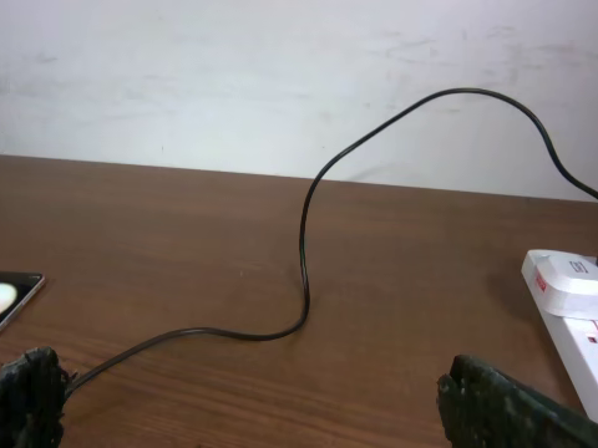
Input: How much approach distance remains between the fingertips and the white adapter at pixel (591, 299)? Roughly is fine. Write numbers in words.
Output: Eighteen centimetres.
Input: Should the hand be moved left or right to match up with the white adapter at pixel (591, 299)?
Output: Right.
